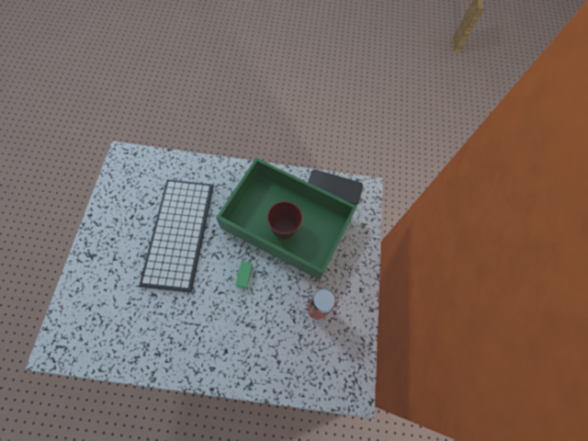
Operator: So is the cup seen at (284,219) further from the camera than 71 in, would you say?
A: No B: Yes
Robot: A
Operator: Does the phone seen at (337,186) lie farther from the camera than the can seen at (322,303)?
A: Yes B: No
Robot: A
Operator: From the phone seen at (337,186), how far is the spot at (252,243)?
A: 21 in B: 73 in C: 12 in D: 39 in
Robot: C
